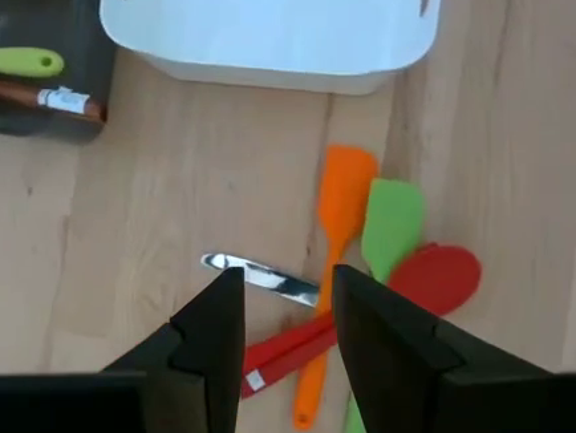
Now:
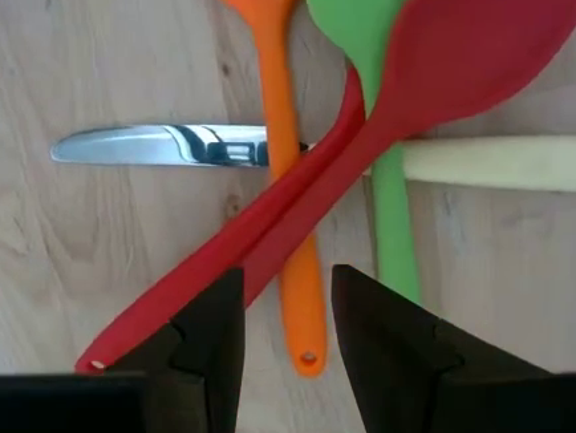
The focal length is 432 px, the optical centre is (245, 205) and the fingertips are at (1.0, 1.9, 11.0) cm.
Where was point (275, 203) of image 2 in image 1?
[314, 330]
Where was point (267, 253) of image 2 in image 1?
[298, 355]
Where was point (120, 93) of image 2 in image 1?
[248, 241]
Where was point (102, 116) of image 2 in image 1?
[236, 250]
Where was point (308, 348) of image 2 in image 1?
[305, 412]
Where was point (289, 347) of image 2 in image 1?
[294, 411]
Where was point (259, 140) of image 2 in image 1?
[314, 292]
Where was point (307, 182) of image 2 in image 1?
[333, 325]
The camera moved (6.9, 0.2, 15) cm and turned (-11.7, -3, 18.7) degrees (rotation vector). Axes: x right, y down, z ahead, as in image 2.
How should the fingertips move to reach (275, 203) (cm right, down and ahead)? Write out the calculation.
Same point in image 1: (314, 330)
Lens distortion: small
With the camera's turn undone = (314, 330) rotated by (11.7, 3, -18.7) degrees = (356, 210)
Shift in x = 356 - 275 = 81 px
Pixels from centre = 356 - 245 = 111 px
Depth = (focal length * move right - pixels from centre * move ahead) / shift = (432 * 6.9 - 111 * 15) / 81 = (2980.8 - 1665) / 81 = 1315.8 / 81 = 16.2 cm
Right of the camera = (x - centre x) * depth / focal length = (275 - 245) * 16.2 / 432 = 1.1 cm
Down from the camera = (y - centre y) * depth / focal length = (203 - 205) * 16.2 / 432 = -0.1 cm
From the fingertips = (right, down, depth) - fingertips = (1.1, -0.1, 16.2) - (1.0, 1.9, 11.0) = (0.1, -2.0, 5.2) cm
Between the fingers? no
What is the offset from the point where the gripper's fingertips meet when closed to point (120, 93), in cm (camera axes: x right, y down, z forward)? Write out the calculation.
Same point in image 1: (248, 241)
Lens distortion: small
With the camera's turn undone = (248, 241) rotated by (11.7, 3, -18.7) degrees = (267, 147)
Shift in x = 267 - 120 = 147 px
Pixels from centre = 267 - 245 = 22 px
Depth = (focal length * move right - pixels from centre * move ahead) / shift = (432 * 6.9 - 22 * 15) / 147 = (2980.8 - 330) / 147 = 2650.8 / 147 = 18.0 cm
Right of the camera = (x - centre x) * depth / focal length = (120 - 245) * 18.0 / 432 = -5.2 cm
Down from the camera = (y - centre y) * depth / focal length = (93 - 205) * 18.0 / 432 = -4.7 cm
From the fingertips = (right, down, depth) - fingertips = (-5.2, -4.7, 18.0) - (1.0, 1.9, 11.0) = (-6.2, -6.6, 7.0) cm
Between the fingers? no
